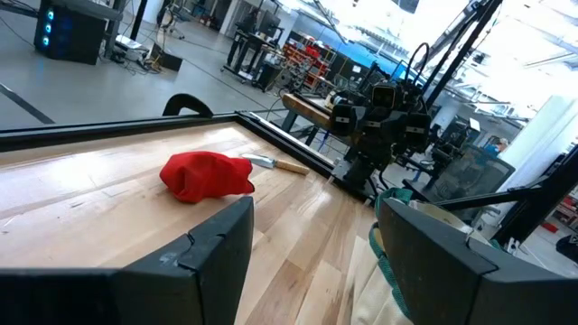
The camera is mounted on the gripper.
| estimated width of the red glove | 65 millimetres. |
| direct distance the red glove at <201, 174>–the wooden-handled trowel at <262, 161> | 240 millimetres. |
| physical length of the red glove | 122 millimetres. |
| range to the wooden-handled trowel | 616 millimetres. |
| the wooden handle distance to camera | 654 millimetres. |
